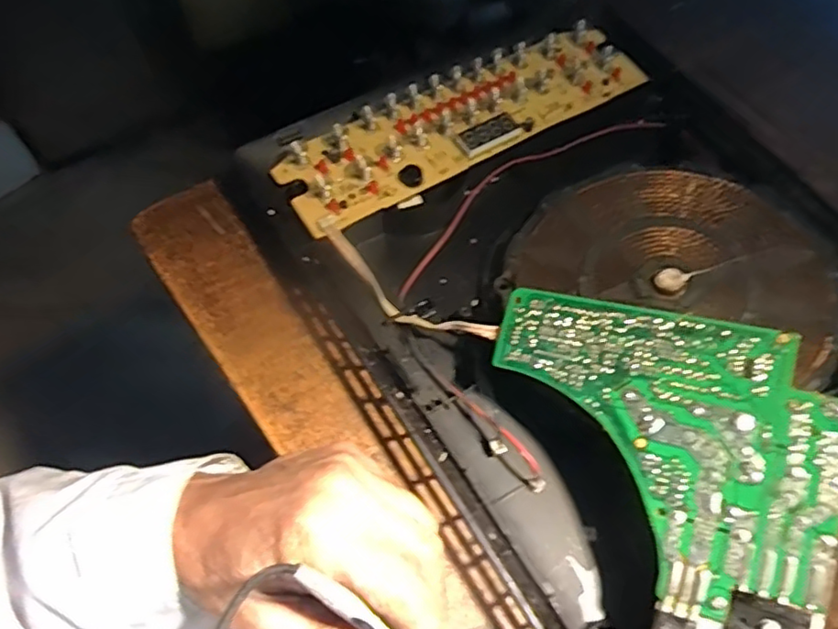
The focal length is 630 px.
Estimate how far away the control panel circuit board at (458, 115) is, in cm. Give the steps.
Edge pixels: (290, 200), (607, 42)
Physical size ≈ 23.6 cm
Size in the image = √((607 - 290)² + (200 - 42)²) = 354 px
Depth = focal length · physical size / size in the image = 630 · 23.6 / 354 = 42.0 cm
